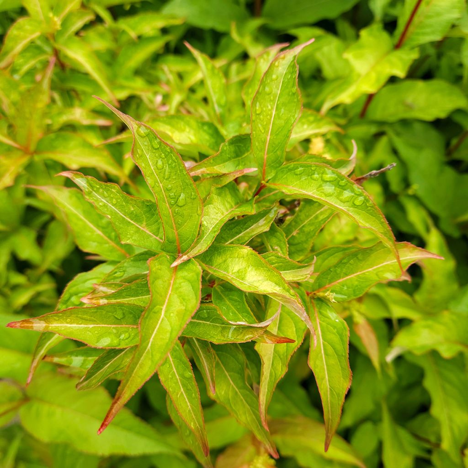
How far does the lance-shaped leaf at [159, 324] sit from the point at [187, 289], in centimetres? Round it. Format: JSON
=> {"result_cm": 2}
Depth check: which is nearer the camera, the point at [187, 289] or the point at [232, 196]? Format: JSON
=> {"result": "point at [187, 289]"}
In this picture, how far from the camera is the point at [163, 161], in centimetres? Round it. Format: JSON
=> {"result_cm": 22}
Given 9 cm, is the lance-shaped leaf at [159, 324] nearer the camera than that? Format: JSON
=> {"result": false}
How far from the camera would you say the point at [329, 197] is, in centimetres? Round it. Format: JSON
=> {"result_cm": 23}
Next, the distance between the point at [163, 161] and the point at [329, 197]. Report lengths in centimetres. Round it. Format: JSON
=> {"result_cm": 8}
